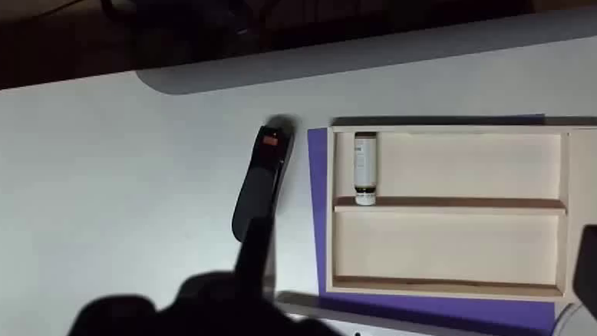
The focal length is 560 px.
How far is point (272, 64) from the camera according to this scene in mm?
631

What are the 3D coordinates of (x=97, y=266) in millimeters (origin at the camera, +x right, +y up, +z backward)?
(-235, -116, -668)

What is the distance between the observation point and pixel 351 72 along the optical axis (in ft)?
2.039

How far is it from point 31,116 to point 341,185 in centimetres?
36.7

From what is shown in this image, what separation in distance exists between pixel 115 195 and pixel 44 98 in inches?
5.41

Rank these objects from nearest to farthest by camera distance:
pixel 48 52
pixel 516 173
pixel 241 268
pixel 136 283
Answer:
1. pixel 241 268
2. pixel 516 173
3. pixel 136 283
4. pixel 48 52

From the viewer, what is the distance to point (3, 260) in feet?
2.233

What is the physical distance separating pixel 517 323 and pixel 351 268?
0.194 metres

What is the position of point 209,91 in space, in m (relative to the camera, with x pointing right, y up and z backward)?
(-0.099, 0.086, -0.641)

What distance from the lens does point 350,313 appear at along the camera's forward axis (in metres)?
0.634

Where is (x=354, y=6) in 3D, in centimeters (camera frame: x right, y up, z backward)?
(14.5, 41.7, -145.7)

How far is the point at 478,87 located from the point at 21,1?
5.010 ft

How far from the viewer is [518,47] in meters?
0.599

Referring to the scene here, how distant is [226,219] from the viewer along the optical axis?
647 mm

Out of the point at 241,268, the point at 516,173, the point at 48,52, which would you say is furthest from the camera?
the point at 48,52

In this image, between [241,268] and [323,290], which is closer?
[241,268]

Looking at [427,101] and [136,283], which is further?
[136,283]

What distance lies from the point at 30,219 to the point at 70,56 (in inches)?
44.48

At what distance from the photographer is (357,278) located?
24.74 inches

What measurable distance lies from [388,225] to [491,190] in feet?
0.390

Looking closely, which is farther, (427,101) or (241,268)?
(427,101)

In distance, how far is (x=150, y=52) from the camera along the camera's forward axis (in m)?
1.639

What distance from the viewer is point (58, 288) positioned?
675 millimetres
